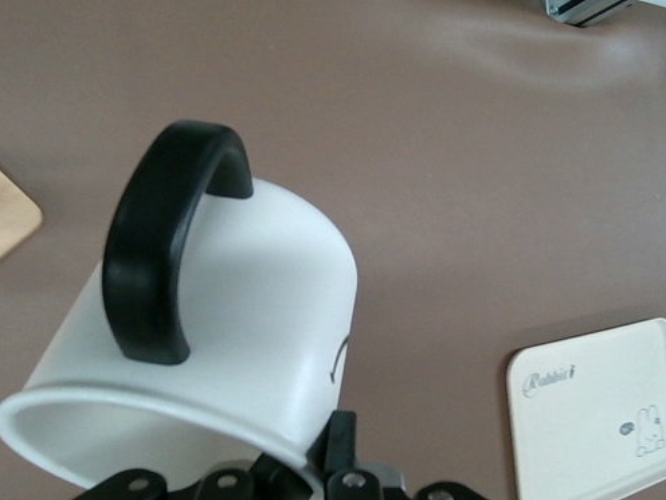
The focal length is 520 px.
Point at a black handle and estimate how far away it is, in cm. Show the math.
Position in the image: (192, 159)
Opposite edges: (124, 352), (214, 125)
Size in pixels = sqrt((214 - 124)**2 + (352 - 125)**2) = 244 px
Real size ~ 5.8 cm
Distance = focal length * real size / size in pixels = 520 * 5.8 / 244 = 12.4 cm
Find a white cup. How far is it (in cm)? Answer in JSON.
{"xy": [263, 282], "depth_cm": 14.9}
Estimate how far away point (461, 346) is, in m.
0.592
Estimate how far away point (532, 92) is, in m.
0.650
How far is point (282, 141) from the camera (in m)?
0.514
